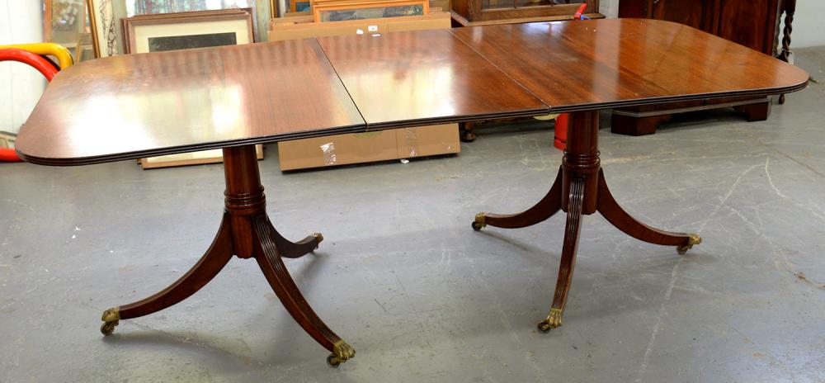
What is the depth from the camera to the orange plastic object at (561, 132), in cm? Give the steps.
Edge pixels: (562, 113), (559, 150)
True span across the line of sight ≈ 18.4 cm
Apparent span = √((562 − 559)² + (150 − 113)²) = 37 px
Focal length ≈ 780 px
Distance from the camera = focal length × true span ÷ apparent span = 780 × 18.4 ÷ 37 = 387.9 cm
